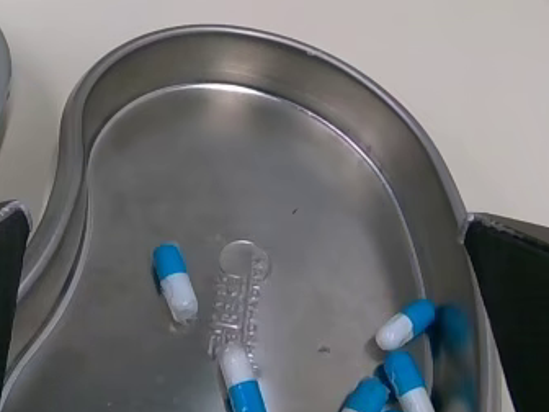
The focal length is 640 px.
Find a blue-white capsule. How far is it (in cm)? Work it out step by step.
Location: (175, 286)
Edge pixels: (162, 244), (188, 322)
Span in the image = √((188 − 162)² + (322 − 244)²) = 82 px
Real span ≈ 2.3 cm
Depth = focal length × real span ÷ span in the image = 640 × 2.3 ÷ 82 = 18.0 cm
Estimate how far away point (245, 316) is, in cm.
17.4
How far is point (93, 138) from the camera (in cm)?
19.9
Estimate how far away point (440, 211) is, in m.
0.190
